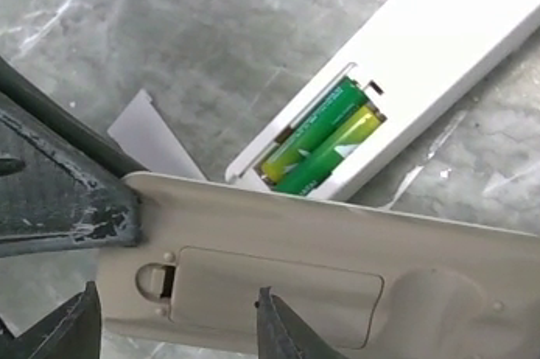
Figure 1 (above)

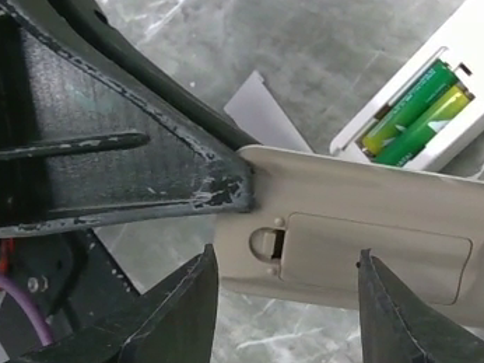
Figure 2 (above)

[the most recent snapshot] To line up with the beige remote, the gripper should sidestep right.
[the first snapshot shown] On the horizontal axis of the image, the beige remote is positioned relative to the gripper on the right.
